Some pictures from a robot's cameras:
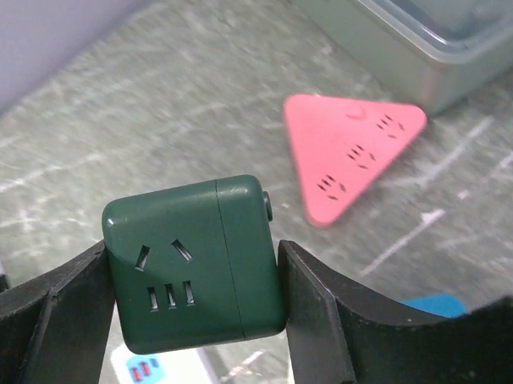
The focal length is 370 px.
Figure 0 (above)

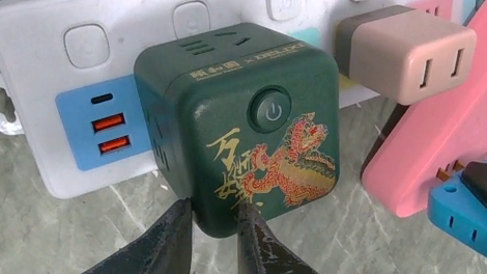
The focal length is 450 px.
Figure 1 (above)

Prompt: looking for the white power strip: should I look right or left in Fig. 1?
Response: left

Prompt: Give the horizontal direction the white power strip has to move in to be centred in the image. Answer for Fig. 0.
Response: right

